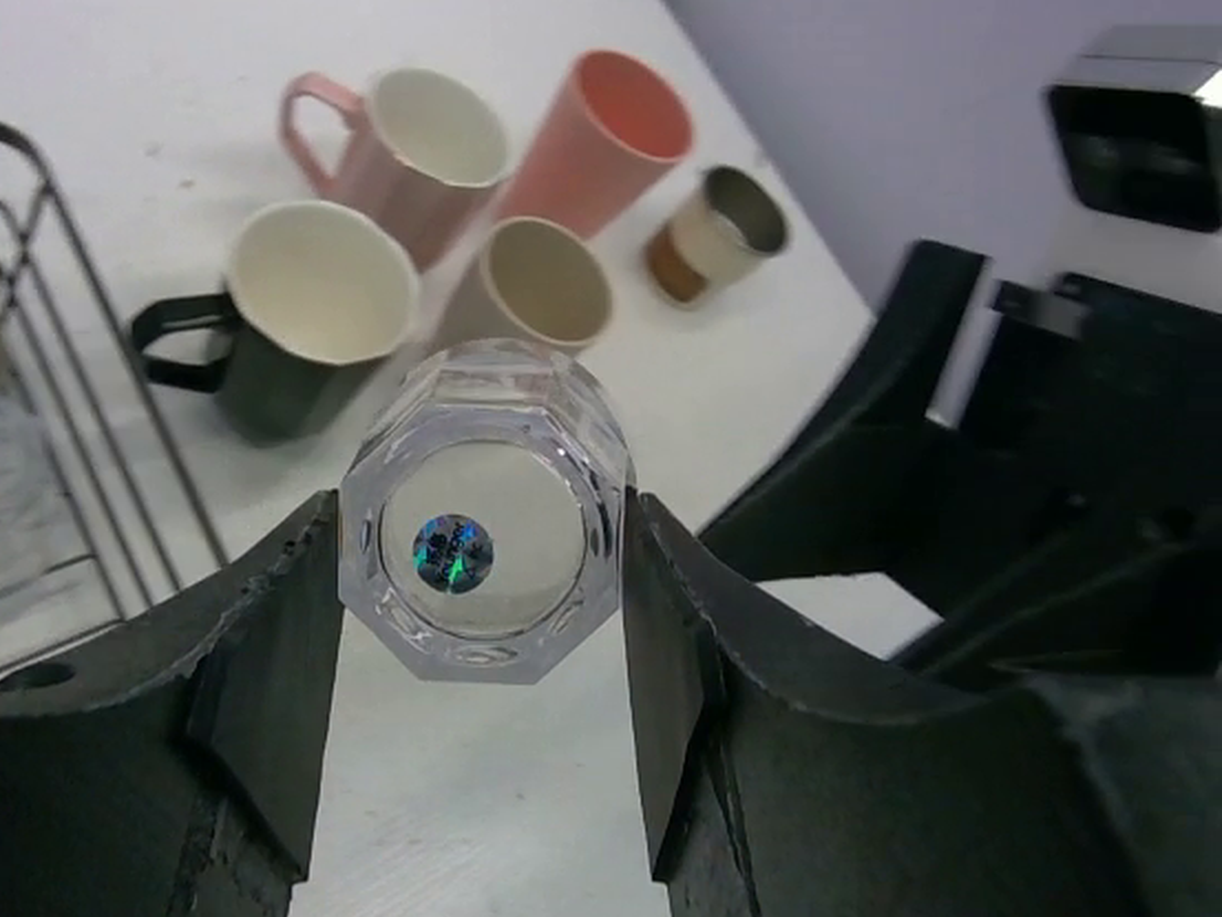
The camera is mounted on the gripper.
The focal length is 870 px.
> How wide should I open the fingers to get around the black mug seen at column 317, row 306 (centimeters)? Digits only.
7.2
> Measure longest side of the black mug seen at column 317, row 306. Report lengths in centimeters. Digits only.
10.9
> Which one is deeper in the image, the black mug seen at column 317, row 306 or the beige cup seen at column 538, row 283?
beige cup
